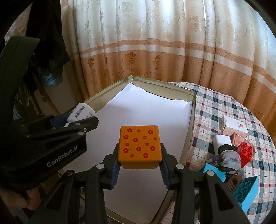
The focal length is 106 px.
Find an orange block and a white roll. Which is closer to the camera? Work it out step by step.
Orange block: pixel (140, 146), depth: about 9.4 cm
White roll: pixel (222, 140), depth: about 15.0 cm
Compare the depths: 9.4 < 15.0
Closer: orange block
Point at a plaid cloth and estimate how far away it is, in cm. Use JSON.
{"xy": [222, 107], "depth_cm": 26.3}
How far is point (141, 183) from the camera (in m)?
0.122
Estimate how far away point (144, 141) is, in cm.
9.7
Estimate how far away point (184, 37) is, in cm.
31.6
